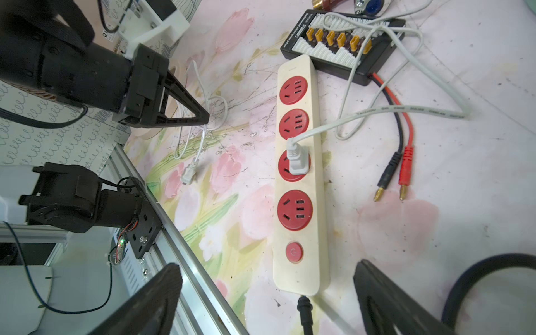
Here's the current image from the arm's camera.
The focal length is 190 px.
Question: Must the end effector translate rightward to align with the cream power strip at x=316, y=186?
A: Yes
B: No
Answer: A

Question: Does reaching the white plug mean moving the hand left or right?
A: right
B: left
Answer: A

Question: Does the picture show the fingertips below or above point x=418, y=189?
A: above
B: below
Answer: B

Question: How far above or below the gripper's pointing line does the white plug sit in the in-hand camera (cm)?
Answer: Up: 1.1 cm

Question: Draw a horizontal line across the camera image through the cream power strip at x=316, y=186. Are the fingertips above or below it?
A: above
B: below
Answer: B

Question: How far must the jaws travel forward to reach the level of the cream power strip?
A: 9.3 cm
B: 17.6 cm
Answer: A

